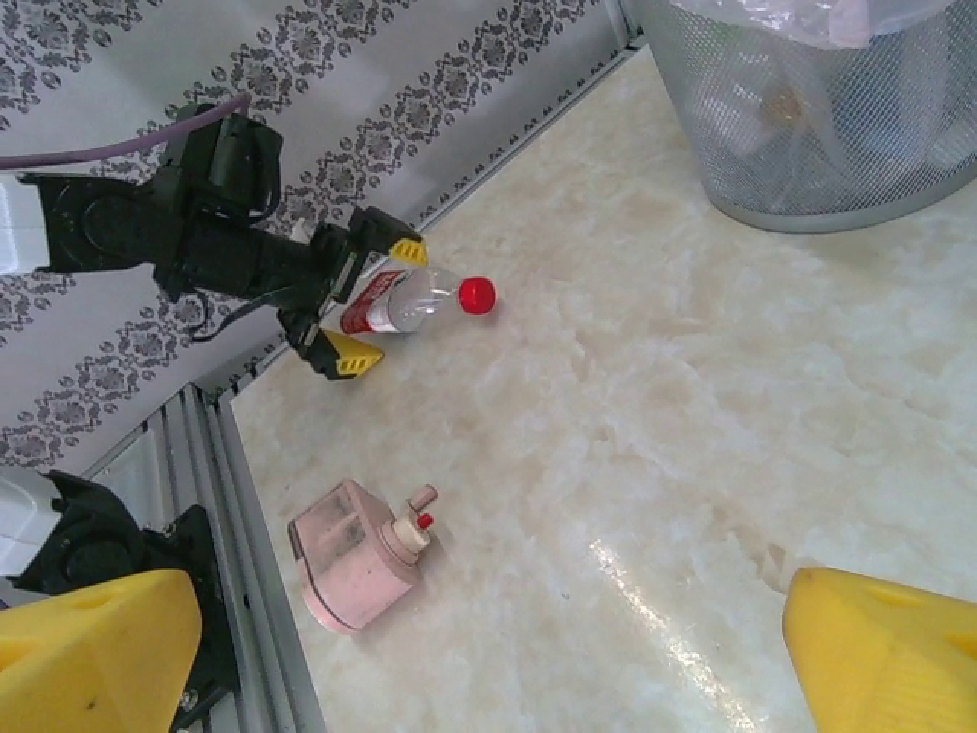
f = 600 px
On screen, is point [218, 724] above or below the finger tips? below
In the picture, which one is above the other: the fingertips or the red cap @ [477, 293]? the red cap @ [477, 293]
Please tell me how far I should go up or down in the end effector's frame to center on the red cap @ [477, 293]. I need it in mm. 89 down
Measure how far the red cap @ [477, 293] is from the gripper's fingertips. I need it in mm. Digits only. 429
